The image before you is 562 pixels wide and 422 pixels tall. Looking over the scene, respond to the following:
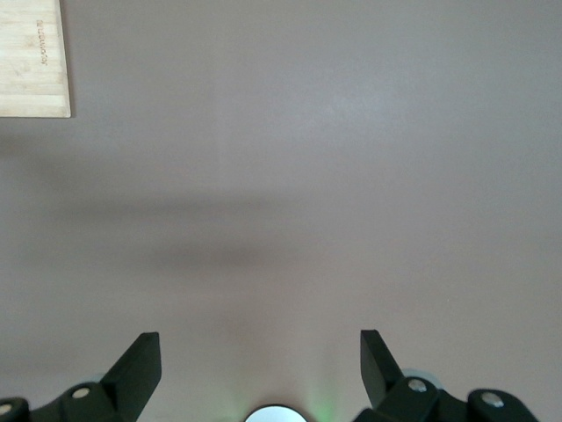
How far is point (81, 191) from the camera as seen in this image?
63.3 cm

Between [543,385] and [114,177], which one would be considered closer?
[114,177]

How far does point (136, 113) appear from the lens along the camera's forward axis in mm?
603

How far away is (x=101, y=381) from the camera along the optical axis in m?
0.113

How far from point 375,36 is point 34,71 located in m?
0.589

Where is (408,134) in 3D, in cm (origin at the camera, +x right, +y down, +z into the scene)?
(22.1, -13.8, 59.6)

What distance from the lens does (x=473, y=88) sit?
0.578 meters

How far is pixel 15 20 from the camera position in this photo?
0.569m

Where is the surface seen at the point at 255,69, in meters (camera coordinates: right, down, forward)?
(-0.048, -0.246, 0.583)

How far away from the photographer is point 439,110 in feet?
1.926

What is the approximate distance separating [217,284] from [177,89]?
1.203 ft

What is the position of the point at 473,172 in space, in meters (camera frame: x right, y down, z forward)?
(0.342, -0.071, 0.606)

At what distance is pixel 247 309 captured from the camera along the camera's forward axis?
2.199ft

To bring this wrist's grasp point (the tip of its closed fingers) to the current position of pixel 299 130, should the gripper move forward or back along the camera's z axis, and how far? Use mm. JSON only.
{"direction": "forward", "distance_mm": 437}

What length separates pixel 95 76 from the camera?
59.2 cm

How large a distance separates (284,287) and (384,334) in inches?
8.75

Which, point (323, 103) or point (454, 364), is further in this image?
point (454, 364)

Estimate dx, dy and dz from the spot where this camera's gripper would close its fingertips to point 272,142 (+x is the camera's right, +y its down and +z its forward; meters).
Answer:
(-0.008, -0.183, 0.442)

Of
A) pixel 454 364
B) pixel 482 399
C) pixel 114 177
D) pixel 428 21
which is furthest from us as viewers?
pixel 454 364

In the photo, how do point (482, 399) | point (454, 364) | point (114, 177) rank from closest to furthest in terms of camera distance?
point (482, 399) < point (114, 177) < point (454, 364)

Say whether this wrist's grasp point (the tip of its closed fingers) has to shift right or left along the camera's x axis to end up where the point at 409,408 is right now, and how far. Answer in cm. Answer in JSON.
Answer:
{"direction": "right", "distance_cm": 4.6}

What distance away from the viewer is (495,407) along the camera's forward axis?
0.300 ft

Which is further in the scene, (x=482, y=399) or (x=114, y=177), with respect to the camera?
(x=114, y=177)

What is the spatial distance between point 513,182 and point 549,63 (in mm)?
203

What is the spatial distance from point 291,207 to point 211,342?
0.322m

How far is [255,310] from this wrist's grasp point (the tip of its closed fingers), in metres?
0.526

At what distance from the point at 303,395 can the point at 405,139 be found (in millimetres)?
549
